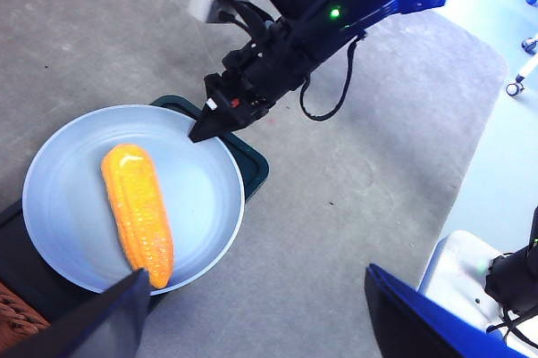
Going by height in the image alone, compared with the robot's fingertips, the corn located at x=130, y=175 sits higher.
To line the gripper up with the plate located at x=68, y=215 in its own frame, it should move 18.3 centimetres left and 9.8 centimetres down.
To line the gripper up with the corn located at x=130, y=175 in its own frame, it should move 12.6 centimetres left and 6.3 centimetres down.
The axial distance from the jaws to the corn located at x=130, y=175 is 26.7 centimetres.
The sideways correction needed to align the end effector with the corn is 12.6 centimetres left.
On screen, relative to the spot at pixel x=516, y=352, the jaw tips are higher.
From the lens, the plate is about 39.0 centimetres away.
